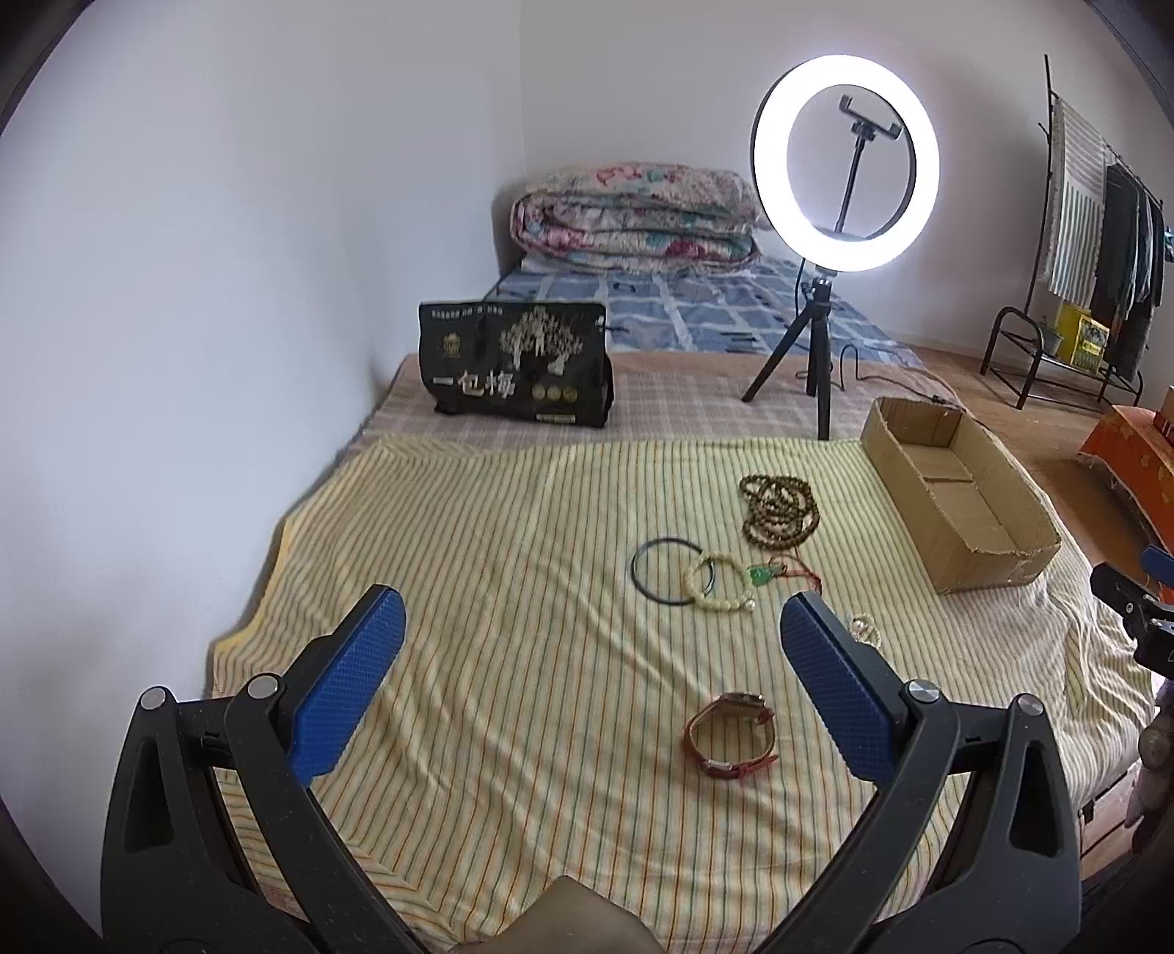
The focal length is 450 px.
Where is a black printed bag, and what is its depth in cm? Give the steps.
Pixel: (518, 363)
Edges: (515, 418), (517, 300)
Apparent span = sqrt((517 - 515)^2 + (418 - 300)^2) = 118 px
True span ≈ 14.0 cm
Depth = focal length * true span / apparent span = 450 * 14.0 / 118 = 53.4 cm
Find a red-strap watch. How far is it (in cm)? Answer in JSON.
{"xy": [732, 736], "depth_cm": 24.9}
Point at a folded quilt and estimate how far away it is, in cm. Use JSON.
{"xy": [635, 216], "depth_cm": 111.9}
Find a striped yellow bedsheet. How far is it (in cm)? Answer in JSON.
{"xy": [513, 558], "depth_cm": 37.4}
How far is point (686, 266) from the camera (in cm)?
119.8
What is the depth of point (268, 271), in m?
0.337
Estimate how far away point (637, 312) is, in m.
0.900
